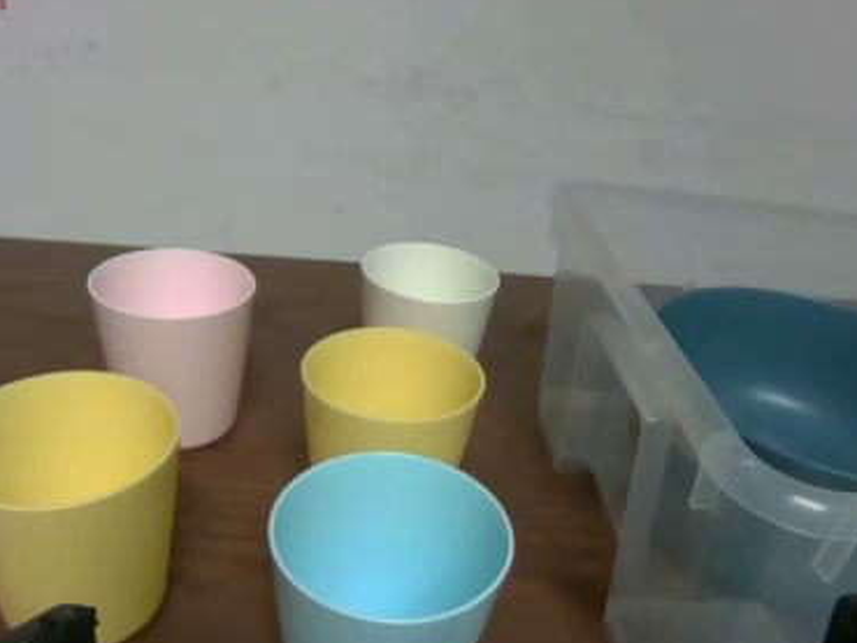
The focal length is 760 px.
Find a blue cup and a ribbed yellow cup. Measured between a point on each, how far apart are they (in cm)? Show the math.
Blue cup: at (391, 532), depth ≈ 27.6 cm
Ribbed yellow cup: at (56, 451), depth ≈ 29.2 cm
Difference in the image plane ≈ 13.4 cm
Depth difference = 29.2 - 27.6 = 1.6 cm
Total distance = sqrt(difference in the image plane^2 + depth difference^2) = sqrt(13.4^2 + 1.6^2) = 13.5 cm
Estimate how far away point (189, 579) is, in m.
0.313
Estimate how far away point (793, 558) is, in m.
0.199
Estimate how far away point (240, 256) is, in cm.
59.5
